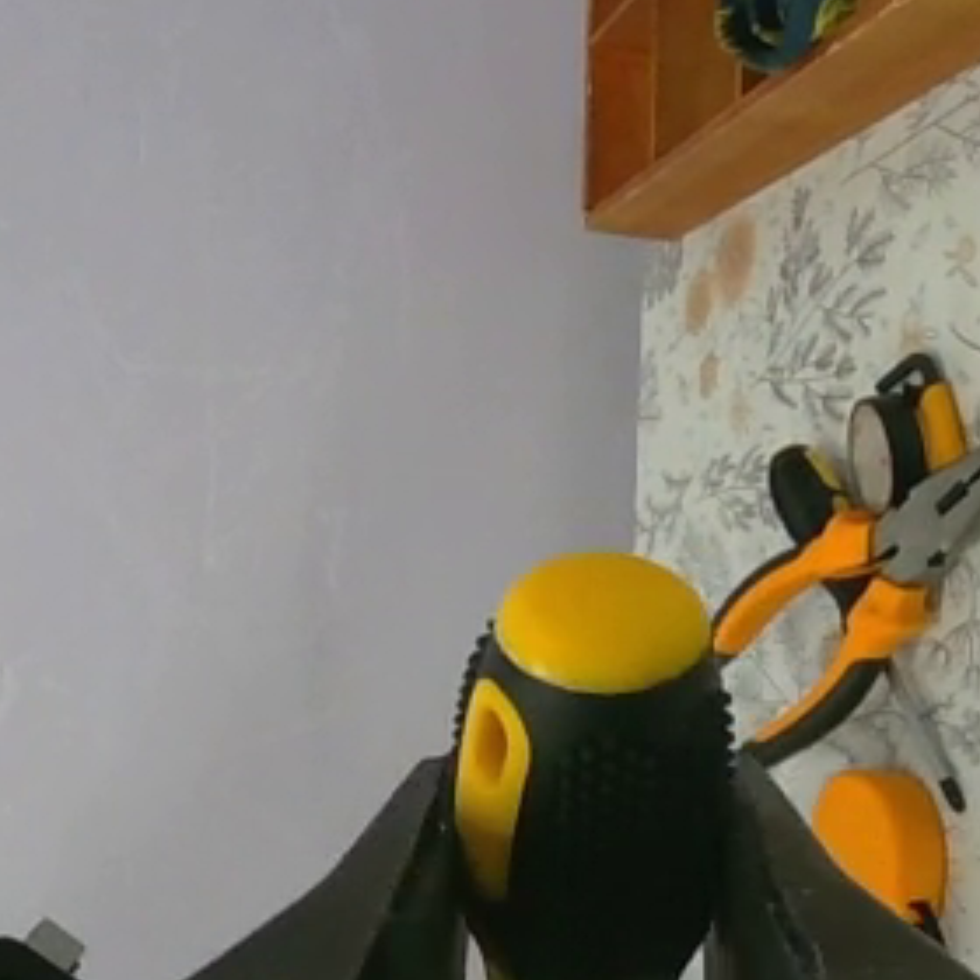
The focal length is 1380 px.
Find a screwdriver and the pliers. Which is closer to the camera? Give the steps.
Screwdriver: pixel (593, 757), depth ≈ 11.7 cm
Pliers: pixel (904, 554), depth ≈ 44.2 cm
Compare the depths: 11.7 < 44.2
Answer: screwdriver
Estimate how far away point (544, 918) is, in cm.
12.5
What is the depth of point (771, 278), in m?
0.576
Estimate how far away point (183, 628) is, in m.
0.690
